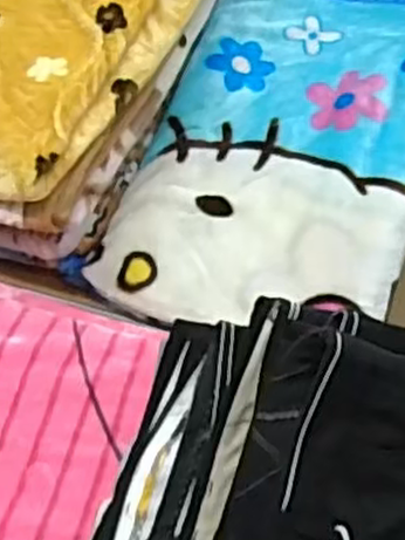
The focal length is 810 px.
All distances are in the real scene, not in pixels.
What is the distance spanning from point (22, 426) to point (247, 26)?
726 millimetres

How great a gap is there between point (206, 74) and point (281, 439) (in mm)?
843

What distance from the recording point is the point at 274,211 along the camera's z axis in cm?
116.0

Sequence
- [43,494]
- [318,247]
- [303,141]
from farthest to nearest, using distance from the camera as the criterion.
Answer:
[303,141] → [318,247] → [43,494]

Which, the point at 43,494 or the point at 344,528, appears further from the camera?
the point at 43,494

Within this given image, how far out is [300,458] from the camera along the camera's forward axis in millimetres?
539

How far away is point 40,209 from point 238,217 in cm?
28.0

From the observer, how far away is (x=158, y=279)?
1148 millimetres

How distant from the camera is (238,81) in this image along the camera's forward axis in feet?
4.221

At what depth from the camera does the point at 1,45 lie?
1.167 meters

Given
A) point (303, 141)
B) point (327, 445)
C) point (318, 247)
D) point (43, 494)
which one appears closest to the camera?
point (327, 445)

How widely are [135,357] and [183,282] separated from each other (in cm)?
15.0

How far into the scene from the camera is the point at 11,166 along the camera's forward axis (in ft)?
3.328

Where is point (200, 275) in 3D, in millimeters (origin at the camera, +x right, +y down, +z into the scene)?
(-2, 7, 1139)

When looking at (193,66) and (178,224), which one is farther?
(193,66)

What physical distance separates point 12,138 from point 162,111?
0.310m

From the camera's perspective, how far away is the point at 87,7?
117.6 centimetres

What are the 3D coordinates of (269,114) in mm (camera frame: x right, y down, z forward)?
(106, -247, 1268)

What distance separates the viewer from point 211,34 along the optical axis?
131.8 centimetres

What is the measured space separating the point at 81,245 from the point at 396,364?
2.423 feet

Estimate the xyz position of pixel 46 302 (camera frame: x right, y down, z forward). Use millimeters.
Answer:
(-205, 41, 1112)

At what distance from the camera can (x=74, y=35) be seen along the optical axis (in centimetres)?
115.2

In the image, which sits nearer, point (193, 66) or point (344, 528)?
point (344, 528)
